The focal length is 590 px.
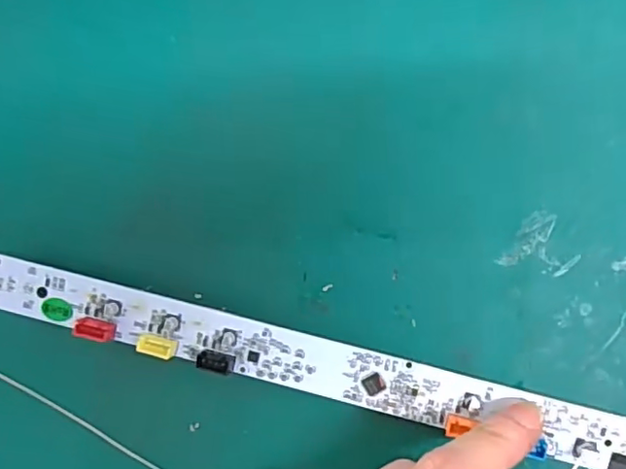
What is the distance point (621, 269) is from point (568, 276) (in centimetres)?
1.8

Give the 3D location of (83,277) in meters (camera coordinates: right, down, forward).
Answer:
(-0.088, 0.017, 0.234)

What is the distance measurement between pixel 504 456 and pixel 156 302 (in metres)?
0.14

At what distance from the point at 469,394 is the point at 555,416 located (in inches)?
1.24

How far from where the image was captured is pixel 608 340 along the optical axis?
207 millimetres

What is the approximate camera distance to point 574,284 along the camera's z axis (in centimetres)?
21.2

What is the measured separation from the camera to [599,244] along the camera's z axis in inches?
8.26

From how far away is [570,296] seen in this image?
21.2 centimetres

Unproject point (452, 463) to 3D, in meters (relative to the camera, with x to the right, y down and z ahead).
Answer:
(0.042, 0.069, 0.171)

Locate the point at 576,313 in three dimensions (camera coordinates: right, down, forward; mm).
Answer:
(97, 29, 211)

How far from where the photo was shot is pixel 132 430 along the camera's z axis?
23.8 cm

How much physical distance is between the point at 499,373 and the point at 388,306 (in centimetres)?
4.9

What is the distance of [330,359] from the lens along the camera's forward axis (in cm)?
21.7

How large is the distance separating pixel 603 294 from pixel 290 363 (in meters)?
0.12

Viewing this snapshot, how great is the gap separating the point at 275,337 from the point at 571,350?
11.0 centimetres

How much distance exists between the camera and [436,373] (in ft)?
0.70

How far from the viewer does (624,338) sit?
207mm

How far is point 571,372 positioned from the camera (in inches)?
8.26
